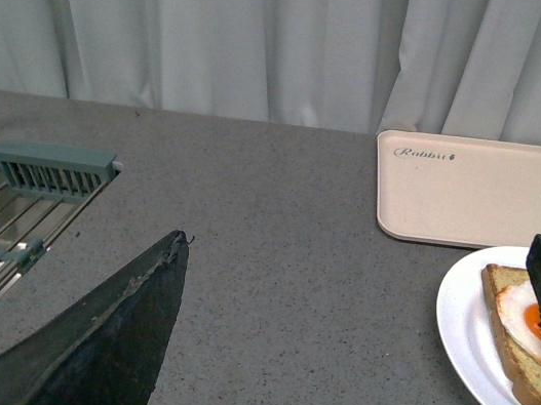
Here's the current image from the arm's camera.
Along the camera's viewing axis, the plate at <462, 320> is 381 mm out.
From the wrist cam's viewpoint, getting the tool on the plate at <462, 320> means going down.
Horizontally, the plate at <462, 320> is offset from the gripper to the right.
